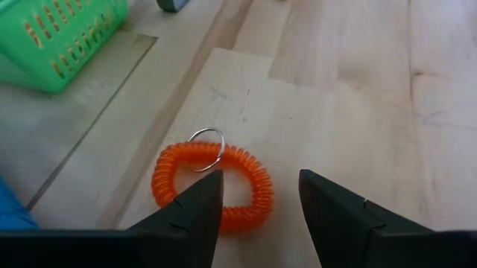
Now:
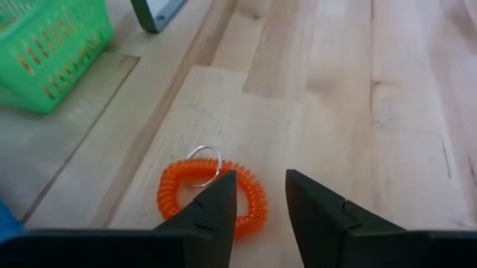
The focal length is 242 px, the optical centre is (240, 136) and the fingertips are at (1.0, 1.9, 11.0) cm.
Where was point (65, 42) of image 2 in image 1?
[77, 15]
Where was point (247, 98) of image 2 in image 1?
[273, 84]
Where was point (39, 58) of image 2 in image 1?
[49, 30]
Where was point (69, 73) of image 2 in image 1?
[81, 50]
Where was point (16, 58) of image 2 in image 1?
[24, 27]
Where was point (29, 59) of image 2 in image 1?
[38, 30]
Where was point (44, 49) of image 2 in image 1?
[55, 20]
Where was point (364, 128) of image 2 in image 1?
[405, 121]
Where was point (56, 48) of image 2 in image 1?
[67, 21]
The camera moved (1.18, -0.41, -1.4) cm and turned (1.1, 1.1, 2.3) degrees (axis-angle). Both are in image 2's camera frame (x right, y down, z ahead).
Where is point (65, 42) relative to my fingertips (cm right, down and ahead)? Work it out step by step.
Same point in image 1: (77, 15)
Lens distortion: small
With the camera's turn undone = (77, 15) rotated by (-1.1, -1.1, -2.3) degrees = (67, 26)
Shift in y = 26 - 42 = -16 px
Pixels from centre = 26 - 136 = -110 px
Depth = (focal length * move down - pixels from centre * move ahead) / shift = (242 * (-0.41) - (-110) * (-1.4)) / (-16) = (-99.22 - 154) / (-16) = -253.22 / (-16) = 15.8 cm
Right of the camera ~ -11.6 cm
Down from the camera ~ -6.2 cm
From the fingertips = (right, down, depth) - fingertips = (-11.6, -6.2, 15.8) - (1.0, 1.9, 11.0) = (-12.6, -8.1, 4.8) cm
Between the fingers? no
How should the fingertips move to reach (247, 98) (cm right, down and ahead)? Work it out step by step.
Same point in image 1: (273, 84)
Lens distortion: small
With the camera's turn undone = (273, 84) rotated by (-1.1, -1.1, -2.3) degrees = (266, 88)
Shift in x = 266 - 247 = 19 px
Pixels from centre = 266 - 240 = 26 px
Depth = (focal length * move right - pixels from centre * move ahead) / shift = (242 * 1.18 - 26 * (-1.4)) / 19 = (285.56 - (-36.4)) / 19 = 321.96 / 19 = 16.9 cm
Right of the camera = (x - centre x) * depth / focal length = (247 - 240) * 16.9 / 242 = 0.5 cm
Down from the camera = (y - centre y) * depth / focal length = (98 - 136) * 16.9 / 242 = -2.7 cm
From the fingertips = (right, down, depth) - fingertips = (0.5, -2.7, 16.9) - (1.0, 1.9, 11.0) = (-0.5, -4.6, 5.9) cm
Between the fingers? no
